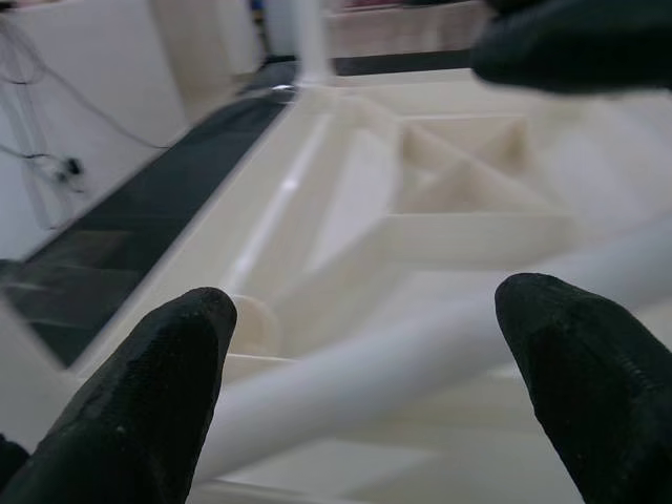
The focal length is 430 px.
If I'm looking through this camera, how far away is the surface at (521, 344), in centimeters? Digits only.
8.7
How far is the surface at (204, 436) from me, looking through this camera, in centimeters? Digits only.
8.1
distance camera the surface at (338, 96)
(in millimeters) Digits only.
546
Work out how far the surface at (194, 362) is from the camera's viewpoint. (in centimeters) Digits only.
7.8
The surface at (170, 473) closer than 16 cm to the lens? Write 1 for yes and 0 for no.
1
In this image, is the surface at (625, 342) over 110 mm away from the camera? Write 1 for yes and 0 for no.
0
